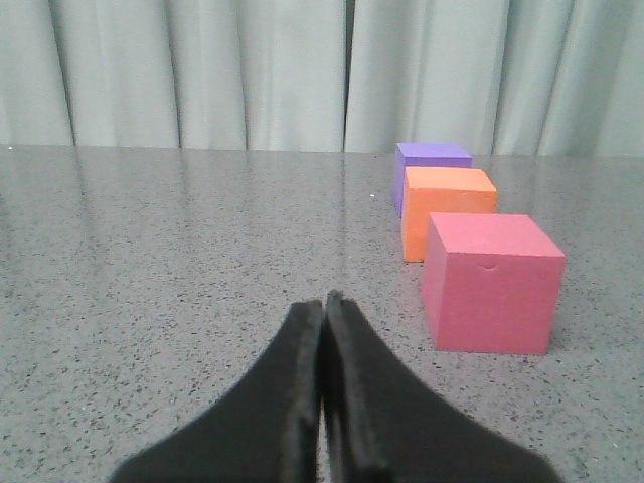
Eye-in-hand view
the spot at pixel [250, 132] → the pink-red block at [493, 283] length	53.0cm
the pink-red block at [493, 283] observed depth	26.0cm
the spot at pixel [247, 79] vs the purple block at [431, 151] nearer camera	the purple block at [431, 151]
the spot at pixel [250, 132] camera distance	72.5cm
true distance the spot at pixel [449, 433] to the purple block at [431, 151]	43.0cm
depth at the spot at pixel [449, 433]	6.7cm
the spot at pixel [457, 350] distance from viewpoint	27.3cm
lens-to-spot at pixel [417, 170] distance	40.8cm
